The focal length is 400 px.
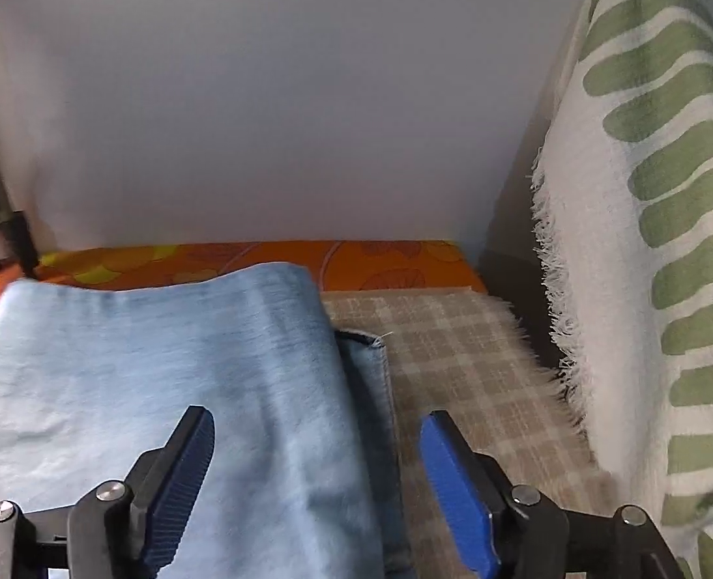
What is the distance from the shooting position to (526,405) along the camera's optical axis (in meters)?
0.286

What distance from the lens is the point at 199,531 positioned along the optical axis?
14.6 cm

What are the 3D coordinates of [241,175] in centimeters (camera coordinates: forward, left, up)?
(34.2, 10.2, 10.4)

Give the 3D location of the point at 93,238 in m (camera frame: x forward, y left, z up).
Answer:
(0.331, 0.256, 0.053)

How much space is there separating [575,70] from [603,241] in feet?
0.502

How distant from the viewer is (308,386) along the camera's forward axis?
0.681 feet

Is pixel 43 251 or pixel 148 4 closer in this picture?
pixel 148 4

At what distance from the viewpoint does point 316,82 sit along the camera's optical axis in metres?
0.302

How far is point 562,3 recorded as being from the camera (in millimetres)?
274

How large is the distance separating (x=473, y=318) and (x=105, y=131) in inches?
14.25

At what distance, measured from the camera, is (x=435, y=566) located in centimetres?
18.7

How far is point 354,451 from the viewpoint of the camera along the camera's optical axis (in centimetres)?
18.4

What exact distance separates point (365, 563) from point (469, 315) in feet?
0.809

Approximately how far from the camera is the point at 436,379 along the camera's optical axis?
29.2cm

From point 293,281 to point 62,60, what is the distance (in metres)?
0.264

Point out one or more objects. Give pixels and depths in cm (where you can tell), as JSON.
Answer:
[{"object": "grey wall", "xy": [244, 84], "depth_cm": 28.7}, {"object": "orange patterned strip", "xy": [244, 257]}]

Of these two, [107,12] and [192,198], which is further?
[192,198]

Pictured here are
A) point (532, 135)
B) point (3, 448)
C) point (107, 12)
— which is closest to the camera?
point (3, 448)
